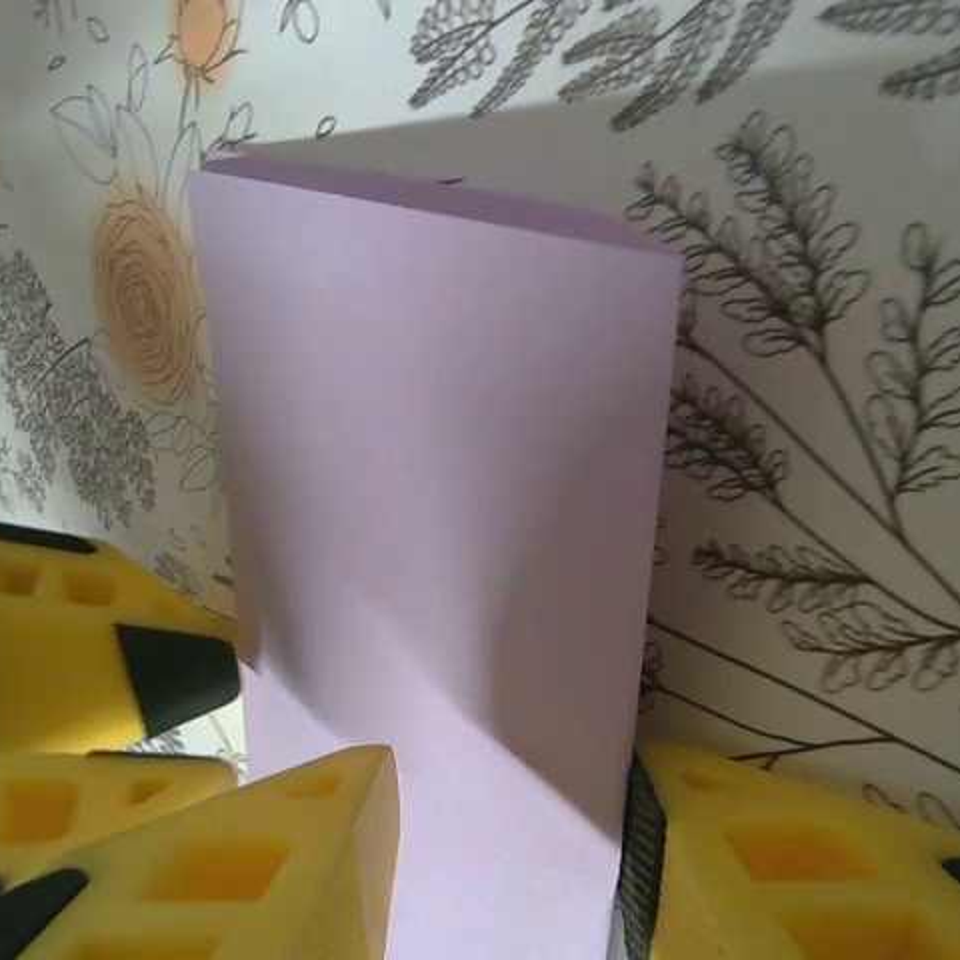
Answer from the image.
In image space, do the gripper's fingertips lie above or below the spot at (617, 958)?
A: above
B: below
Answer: A: above
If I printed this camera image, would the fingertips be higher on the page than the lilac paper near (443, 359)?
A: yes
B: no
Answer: B: no
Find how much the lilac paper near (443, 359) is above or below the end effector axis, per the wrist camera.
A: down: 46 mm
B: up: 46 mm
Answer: B: up: 46 mm
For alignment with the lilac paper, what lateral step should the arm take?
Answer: left: 8 mm
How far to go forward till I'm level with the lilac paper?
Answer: 18 mm
